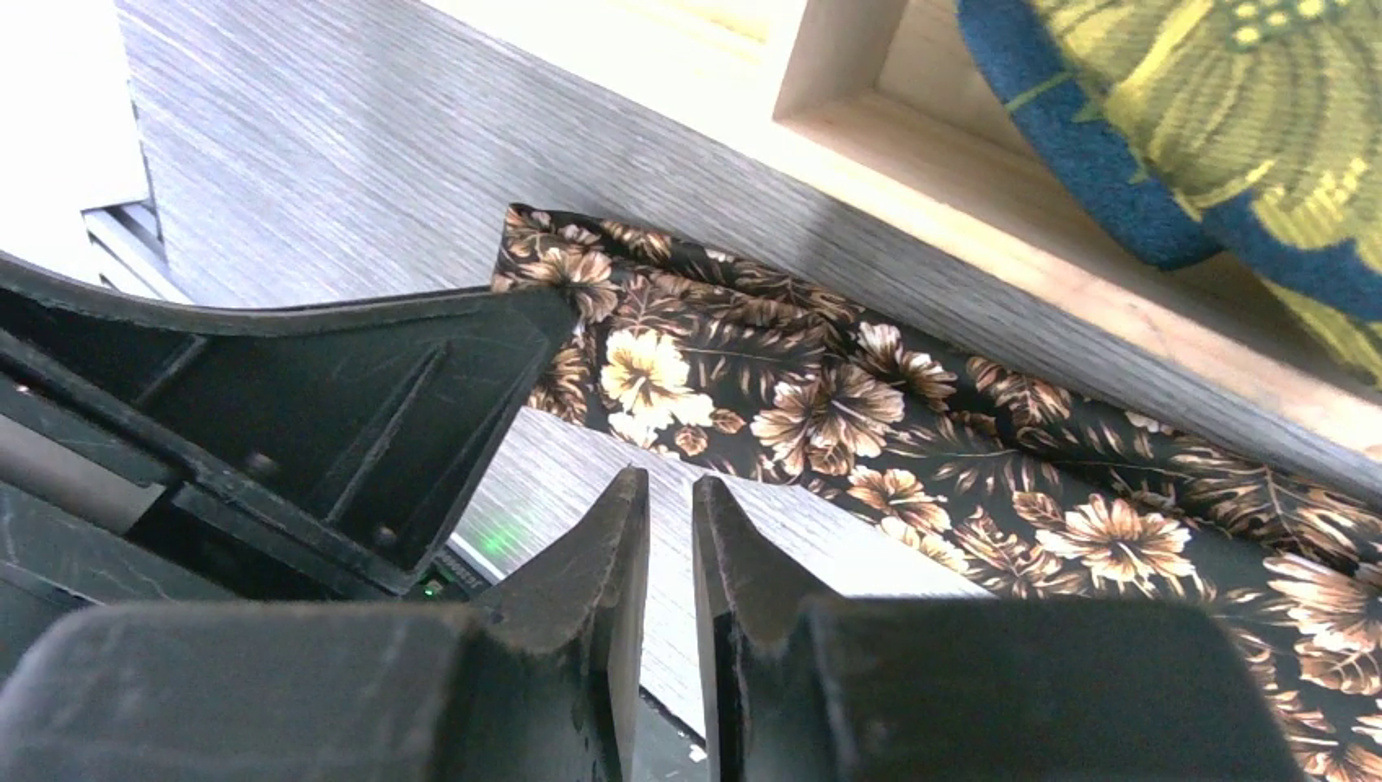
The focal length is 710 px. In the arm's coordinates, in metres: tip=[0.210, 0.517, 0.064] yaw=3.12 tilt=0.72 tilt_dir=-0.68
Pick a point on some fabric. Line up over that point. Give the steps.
Fabric: at (727, 365)
Going straight down, the gripper lands at: (728, 437)
Error right in the picture ≈ -0.002 m
Error up in the picture ≈ 0.017 m
Picture right, in the arm's axes = (cos(yaw), sin(yaw)) = (cos(3.12), sin(3.12)) = (-1.000, 0.022)
Picture up, in the arm's axes = (-sin(yaw), cos(yaw)) = (-0.022, -1.000)
Move = error right * picture right + error up * picture up = -0.002 * (-1.000, 0.022) + 0.017 * (-0.022, -1.000) = (0.002, -0.017) m
New position = tip + move = (0.210, 0.517) + (0.002, -0.017) = (0.212, 0.500) m
Distance to move = sqrt(0.002^2 + (-0.017)^2) = 0.017 m
Lined up to begin with (within 0.02 m)? 0.017 < 0.02, so yes
